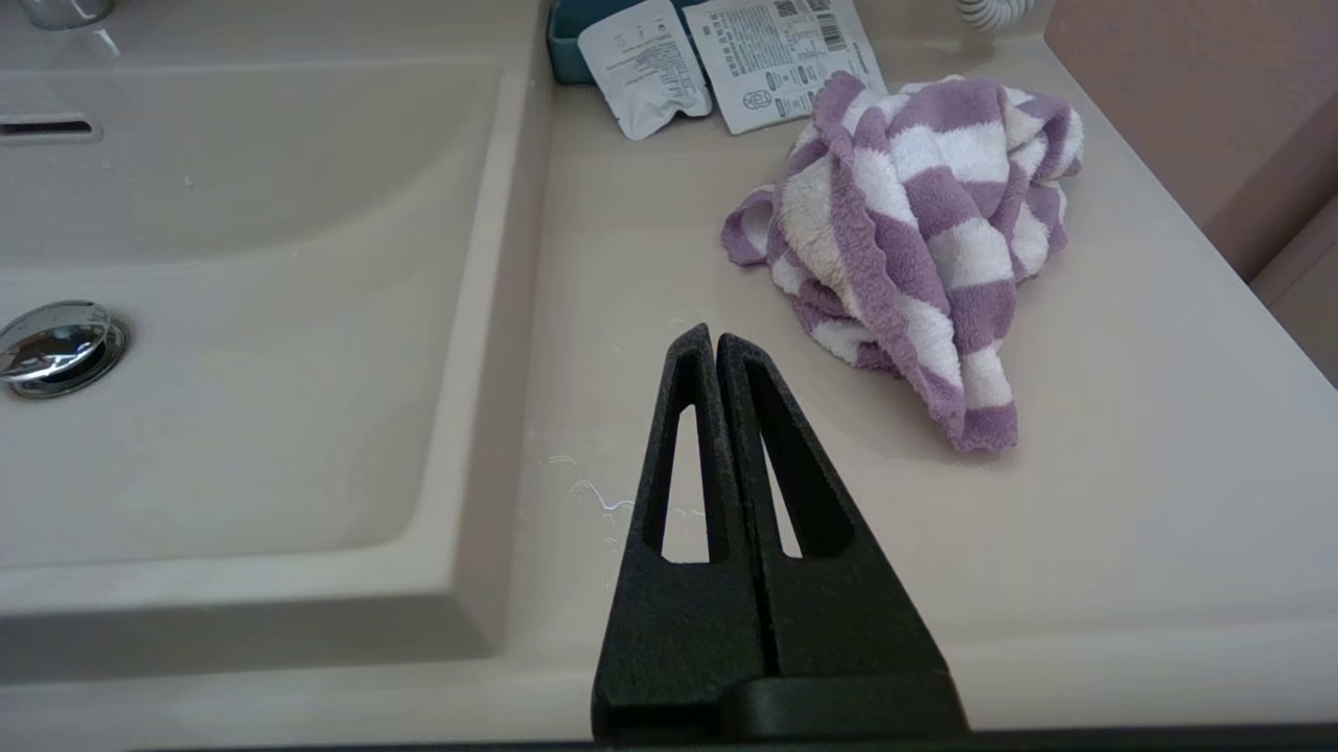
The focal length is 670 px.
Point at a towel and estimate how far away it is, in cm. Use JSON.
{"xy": [910, 250], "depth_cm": 27.3}
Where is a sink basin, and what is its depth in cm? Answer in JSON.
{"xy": [260, 344], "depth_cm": 39.7}
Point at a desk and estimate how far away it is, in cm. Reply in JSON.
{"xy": [1099, 543], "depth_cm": 26.4}
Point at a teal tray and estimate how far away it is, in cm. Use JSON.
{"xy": [571, 48], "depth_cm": 43.3}
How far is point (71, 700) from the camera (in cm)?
24.2
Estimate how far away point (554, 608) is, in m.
0.256
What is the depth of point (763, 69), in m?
0.412
